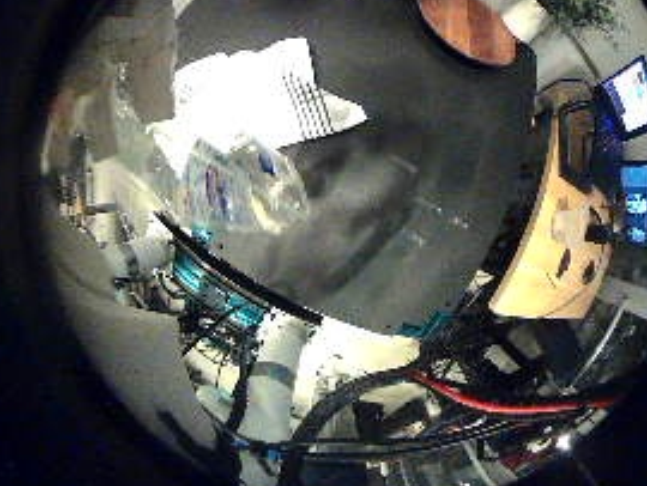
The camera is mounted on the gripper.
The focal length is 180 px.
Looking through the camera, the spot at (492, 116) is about 18.2cm away.
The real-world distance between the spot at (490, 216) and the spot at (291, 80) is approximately 42.9cm.
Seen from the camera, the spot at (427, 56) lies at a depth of 16.8cm.
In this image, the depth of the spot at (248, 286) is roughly 50.0cm.
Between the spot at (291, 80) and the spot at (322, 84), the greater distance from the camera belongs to the spot at (322, 84).
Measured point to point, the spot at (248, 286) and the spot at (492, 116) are 70.8cm apart.
